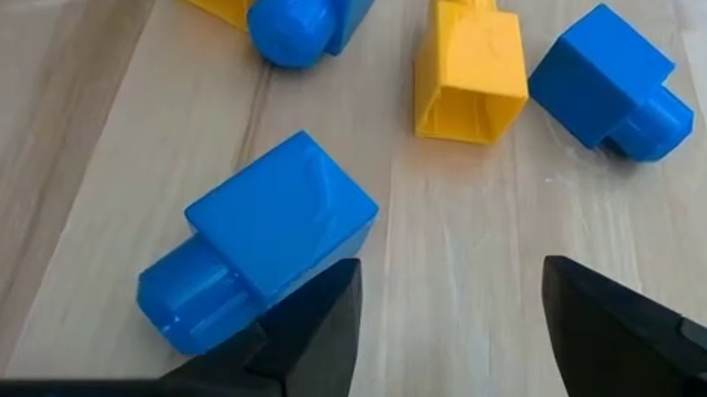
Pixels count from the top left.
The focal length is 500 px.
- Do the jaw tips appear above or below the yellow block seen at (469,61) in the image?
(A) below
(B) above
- A
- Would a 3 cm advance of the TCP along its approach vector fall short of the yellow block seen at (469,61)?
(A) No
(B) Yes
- B
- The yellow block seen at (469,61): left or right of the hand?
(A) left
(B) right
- B
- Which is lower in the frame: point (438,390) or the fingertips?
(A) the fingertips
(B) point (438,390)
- B
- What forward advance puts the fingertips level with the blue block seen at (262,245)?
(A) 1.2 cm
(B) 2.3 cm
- A
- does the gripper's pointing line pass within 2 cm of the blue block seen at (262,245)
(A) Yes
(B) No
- B
